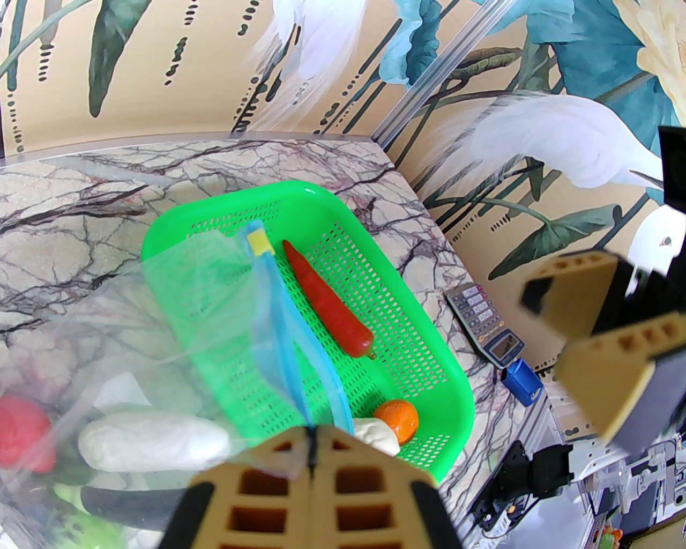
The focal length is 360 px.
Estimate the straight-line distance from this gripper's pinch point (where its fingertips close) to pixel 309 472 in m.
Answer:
0.026

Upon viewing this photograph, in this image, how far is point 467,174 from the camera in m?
0.738

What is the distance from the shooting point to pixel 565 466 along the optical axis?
34.1cm

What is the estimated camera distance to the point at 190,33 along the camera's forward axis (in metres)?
0.375

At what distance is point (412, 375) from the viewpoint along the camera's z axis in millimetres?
427

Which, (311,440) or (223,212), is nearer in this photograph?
(311,440)

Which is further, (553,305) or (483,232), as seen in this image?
(483,232)

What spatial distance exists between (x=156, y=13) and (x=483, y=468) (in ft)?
2.642

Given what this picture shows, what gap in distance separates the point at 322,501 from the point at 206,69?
53.2 cm

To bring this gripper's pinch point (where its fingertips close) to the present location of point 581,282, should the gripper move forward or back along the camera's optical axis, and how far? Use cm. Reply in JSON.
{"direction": "forward", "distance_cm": 4.9}

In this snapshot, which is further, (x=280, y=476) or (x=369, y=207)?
(x=369, y=207)

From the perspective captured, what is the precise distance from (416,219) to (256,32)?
480 millimetres

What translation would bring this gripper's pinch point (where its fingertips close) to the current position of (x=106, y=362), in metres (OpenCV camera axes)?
(-0.191, 0.048, 0.198)

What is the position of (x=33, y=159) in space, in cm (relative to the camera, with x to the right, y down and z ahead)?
(-37.8, -14.3, 35.1)

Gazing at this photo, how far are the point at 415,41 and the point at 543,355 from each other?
0.734m

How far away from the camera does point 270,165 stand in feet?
1.889

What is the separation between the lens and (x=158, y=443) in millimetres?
212

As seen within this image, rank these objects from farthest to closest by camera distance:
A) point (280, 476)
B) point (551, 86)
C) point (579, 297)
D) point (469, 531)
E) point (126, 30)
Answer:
point (551, 86) → point (469, 531) → point (126, 30) → point (579, 297) → point (280, 476)

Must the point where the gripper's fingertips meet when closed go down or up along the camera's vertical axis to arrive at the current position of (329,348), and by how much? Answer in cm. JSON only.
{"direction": "down", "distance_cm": 5.7}

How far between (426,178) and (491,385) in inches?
19.60

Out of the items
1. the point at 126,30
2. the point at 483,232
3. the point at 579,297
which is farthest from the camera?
the point at 483,232

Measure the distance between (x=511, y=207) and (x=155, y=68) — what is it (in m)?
0.715

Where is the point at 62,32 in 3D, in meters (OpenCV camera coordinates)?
(-0.289, -0.268, 0.257)

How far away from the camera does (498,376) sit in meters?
0.595

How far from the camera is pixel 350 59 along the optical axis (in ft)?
1.885

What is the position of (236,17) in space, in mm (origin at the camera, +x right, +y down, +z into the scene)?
(-103, -333, 387)

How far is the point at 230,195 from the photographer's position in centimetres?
36.0
